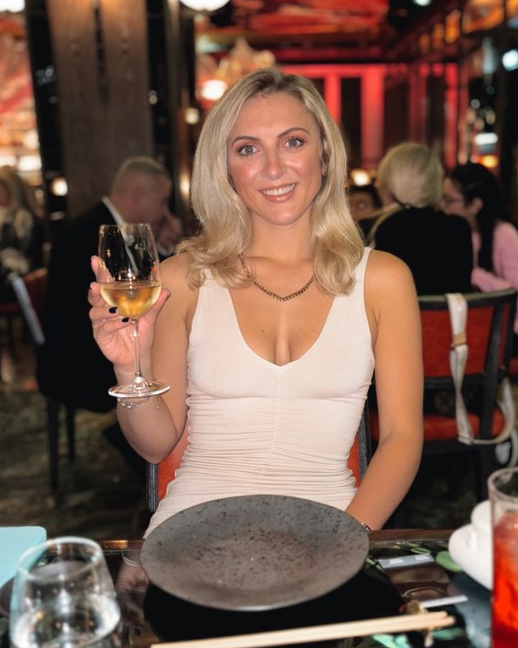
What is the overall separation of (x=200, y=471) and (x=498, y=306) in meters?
1.41

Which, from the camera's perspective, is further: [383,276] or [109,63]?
[109,63]

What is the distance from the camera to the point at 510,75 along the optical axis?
1112cm

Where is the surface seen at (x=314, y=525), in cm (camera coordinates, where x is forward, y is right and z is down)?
(103, 8, 28)

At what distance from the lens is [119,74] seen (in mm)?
4785

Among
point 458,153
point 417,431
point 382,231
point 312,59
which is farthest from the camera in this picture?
point 312,59

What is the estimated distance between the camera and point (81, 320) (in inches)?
124

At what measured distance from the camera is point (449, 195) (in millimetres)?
3726

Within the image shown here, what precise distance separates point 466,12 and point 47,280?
9440 mm

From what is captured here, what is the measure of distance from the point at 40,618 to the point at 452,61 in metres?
9.98

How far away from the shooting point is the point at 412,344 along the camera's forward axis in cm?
167

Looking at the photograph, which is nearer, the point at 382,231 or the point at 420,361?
the point at 420,361

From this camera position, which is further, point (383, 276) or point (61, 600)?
point (383, 276)

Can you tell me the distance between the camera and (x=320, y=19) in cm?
1322

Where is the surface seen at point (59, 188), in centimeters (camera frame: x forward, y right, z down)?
(494, -130, -89)

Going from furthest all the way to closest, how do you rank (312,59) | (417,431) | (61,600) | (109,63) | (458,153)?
(312,59), (458,153), (109,63), (417,431), (61,600)

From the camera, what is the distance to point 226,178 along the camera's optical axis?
1805mm

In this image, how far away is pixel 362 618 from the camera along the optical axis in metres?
0.88

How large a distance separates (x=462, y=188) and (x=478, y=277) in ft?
1.56

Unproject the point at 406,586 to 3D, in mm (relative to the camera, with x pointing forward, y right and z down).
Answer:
(962, 190, 337)

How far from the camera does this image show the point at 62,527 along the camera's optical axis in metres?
3.15

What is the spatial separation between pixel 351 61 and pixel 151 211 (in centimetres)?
1284

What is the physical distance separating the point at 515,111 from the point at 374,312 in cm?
1089
